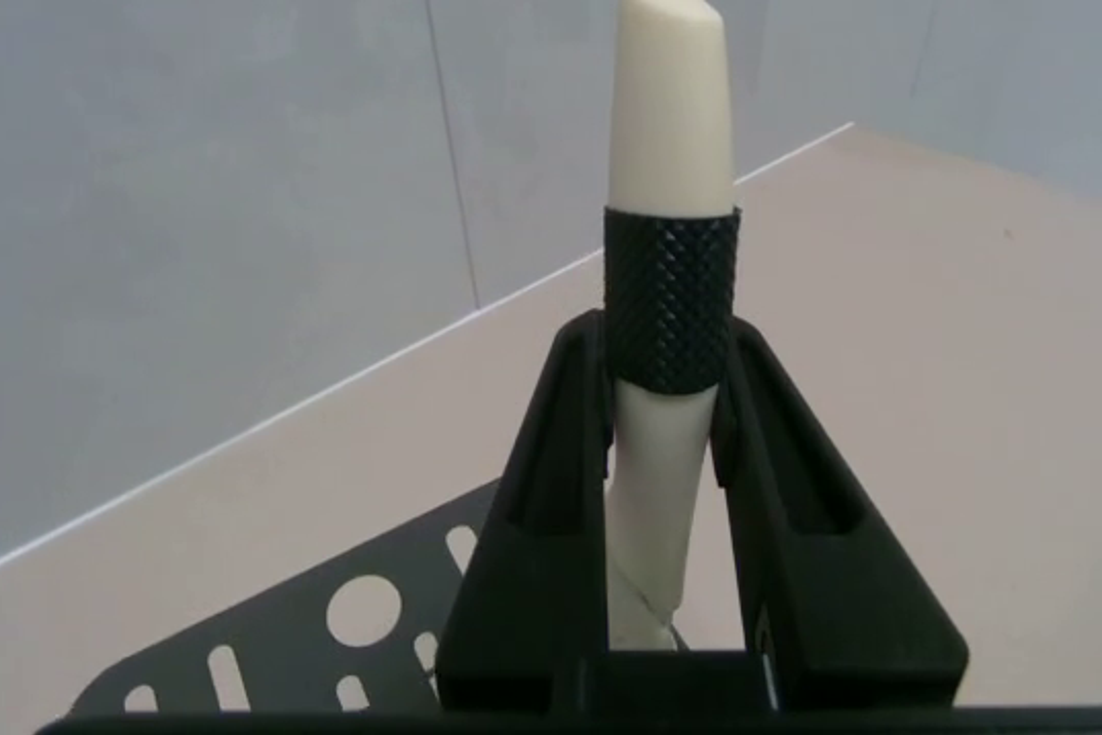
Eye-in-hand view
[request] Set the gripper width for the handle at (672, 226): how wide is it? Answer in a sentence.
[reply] The true width of the handle at (672, 226) is 2.0 centimetres.
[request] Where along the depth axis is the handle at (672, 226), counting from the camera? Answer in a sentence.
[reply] Relative to the camera, the handle at (672, 226) sits at a depth of 10.0 centimetres.
